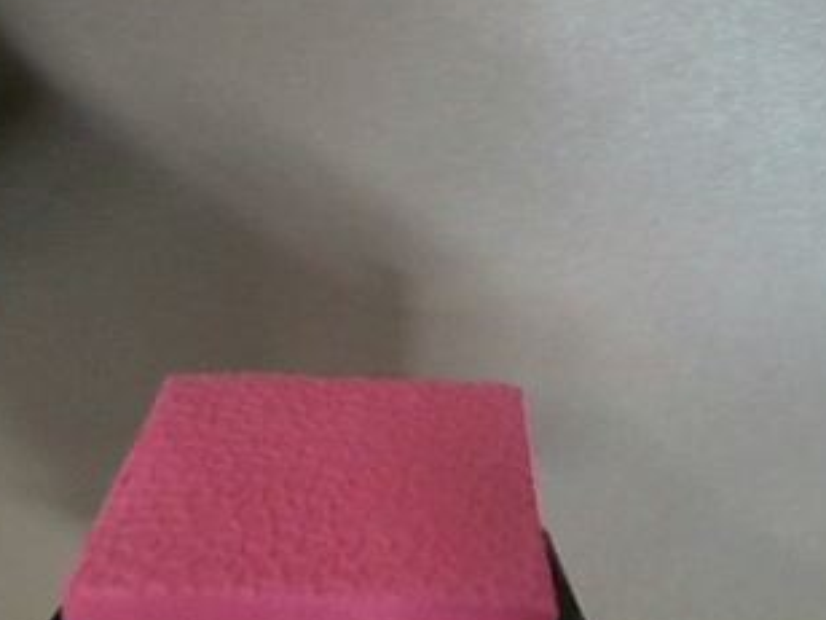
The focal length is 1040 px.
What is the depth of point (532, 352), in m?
0.208
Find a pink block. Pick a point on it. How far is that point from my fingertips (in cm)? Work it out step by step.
Where the fingertips would meet: pixel (329, 570), depth ≈ 16.4 cm
Pink block: pixel (312, 615), depth ≈ 12.0 cm
Forward = object depth - fingertip depth = 12.0 - 16.4 = -4.4 cm
Right of the fingertips ≈ 0.1 cm
Down from the fingertips ≈ -1.1 cm
Straight-line distance = sqrt(forward^2 + right^2 + down^2) = sqrt((-4.4)^2 + 0.1^2 + (-1.1)^2) = 4.5 cm
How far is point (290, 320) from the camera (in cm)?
20.7
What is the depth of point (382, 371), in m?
0.209
